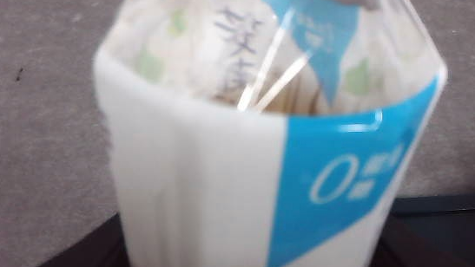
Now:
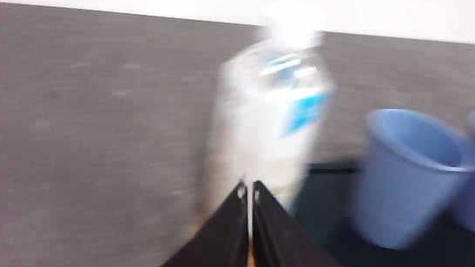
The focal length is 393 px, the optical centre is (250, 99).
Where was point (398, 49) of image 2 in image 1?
out of view
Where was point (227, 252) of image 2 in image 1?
on the gripper
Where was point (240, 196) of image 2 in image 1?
on the gripper
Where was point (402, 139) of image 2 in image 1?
out of view
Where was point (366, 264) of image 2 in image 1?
out of view
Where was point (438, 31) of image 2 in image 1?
out of view
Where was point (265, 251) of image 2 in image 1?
on the gripper
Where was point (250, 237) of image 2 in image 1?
on the gripper
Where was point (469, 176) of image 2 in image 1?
out of view
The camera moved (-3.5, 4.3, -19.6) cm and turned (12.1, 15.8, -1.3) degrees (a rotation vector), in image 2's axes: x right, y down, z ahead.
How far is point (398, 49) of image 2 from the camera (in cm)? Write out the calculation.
In image 1: out of view, so can't triangulate
Depth ≈ 86.0 cm
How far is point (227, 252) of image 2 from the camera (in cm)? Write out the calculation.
In image 1: it moves with the camera, so can't triangulate
Depth ≈ 8.2 cm
